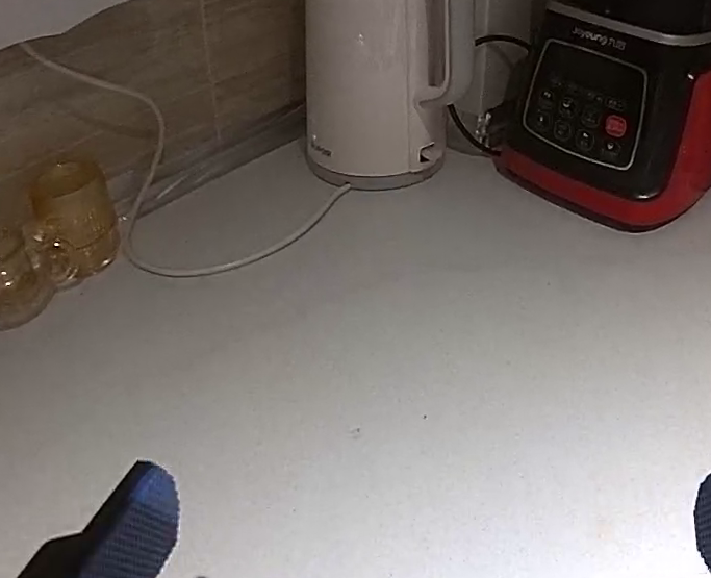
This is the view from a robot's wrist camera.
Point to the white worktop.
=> 448,354
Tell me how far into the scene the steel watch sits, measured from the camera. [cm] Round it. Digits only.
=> no steel watch visible
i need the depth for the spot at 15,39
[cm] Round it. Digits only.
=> 43
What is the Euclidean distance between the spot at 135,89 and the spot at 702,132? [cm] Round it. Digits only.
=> 55
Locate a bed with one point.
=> bed not found
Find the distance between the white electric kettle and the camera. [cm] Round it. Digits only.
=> 57
